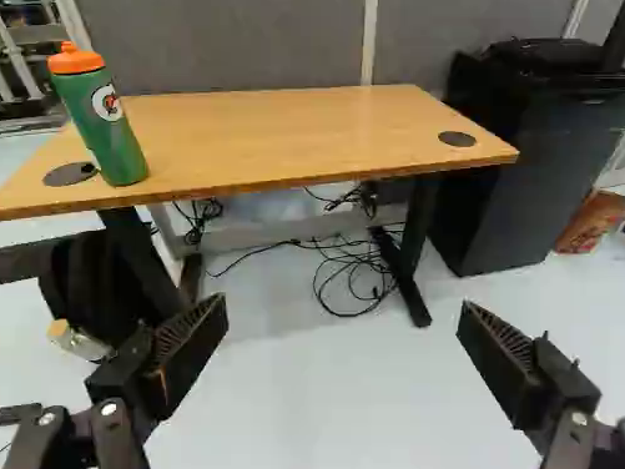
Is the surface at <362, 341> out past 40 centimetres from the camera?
yes
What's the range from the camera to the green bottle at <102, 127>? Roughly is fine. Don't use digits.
forty-eight centimetres
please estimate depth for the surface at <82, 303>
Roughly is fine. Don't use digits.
eighty-five centimetres
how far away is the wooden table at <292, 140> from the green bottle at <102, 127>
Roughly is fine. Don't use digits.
thirty-six centimetres
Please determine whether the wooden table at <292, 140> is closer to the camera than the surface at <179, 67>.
yes
